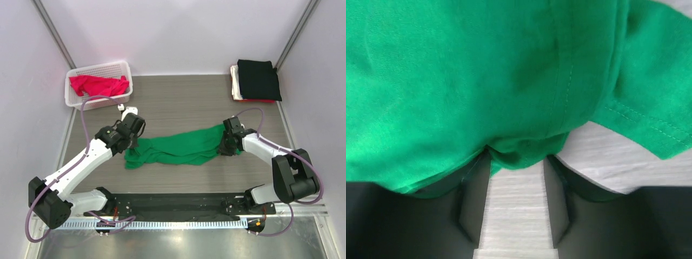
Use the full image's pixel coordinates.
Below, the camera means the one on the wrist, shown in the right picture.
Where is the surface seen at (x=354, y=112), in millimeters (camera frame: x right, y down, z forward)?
(-123, -13, 156)

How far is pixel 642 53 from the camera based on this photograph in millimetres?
100

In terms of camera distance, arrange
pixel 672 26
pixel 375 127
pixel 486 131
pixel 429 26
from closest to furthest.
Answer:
1. pixel 672 26
2. pixel 429 26
3. pixel 486 131
4. pixel 375 127

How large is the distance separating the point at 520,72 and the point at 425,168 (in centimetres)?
11.1

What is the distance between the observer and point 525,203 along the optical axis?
0.185 metres

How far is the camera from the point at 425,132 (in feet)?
0.494

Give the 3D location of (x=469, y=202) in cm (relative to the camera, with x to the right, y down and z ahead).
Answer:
(-1.9, 2.8, 8.1)

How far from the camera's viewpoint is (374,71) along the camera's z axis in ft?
0.457

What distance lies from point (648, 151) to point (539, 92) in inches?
3.12

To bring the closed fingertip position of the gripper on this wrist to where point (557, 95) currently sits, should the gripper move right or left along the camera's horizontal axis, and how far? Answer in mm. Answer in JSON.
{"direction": "right", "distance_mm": 23}

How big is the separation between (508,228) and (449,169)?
9.5 cm

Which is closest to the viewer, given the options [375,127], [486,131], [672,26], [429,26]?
[672,26]

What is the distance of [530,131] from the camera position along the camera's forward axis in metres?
0.129

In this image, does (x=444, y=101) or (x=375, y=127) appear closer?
(x=444, y=101)

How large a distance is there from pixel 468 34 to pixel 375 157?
0.129m

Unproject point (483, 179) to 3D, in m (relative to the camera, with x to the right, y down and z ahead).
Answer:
(-0.019, 0.027, 0.112)

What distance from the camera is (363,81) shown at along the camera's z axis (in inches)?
5.70

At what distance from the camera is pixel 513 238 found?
0.721 feet

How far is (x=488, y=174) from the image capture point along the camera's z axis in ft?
0.413

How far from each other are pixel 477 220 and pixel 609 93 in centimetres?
9.1

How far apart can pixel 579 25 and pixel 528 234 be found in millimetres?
191

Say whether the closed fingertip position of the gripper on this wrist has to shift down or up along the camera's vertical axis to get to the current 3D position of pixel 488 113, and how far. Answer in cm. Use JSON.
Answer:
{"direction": "up", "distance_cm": 2.8}

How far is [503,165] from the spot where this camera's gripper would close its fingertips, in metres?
0.012

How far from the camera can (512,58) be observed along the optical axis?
114 mm

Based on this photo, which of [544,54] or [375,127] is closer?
[544,54]

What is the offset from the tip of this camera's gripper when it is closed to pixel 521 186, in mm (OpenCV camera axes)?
(4, 30, 27)

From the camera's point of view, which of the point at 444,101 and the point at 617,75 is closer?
the point at 617,75
